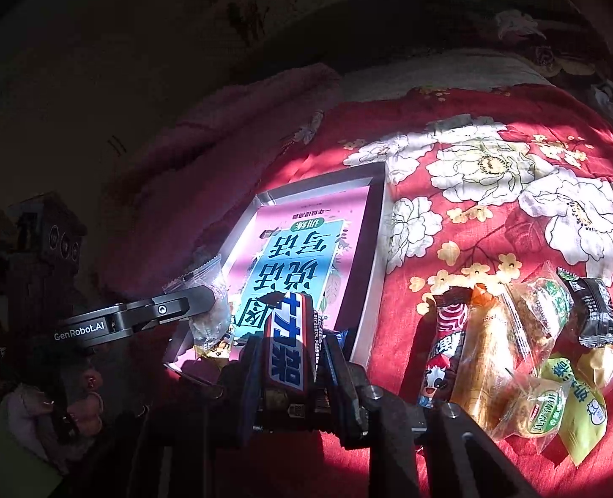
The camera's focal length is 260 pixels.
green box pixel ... Not in the image
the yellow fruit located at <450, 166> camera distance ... Not visible
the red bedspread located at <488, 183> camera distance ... 9.0 in
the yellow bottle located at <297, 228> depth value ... No yellow bottle in this image
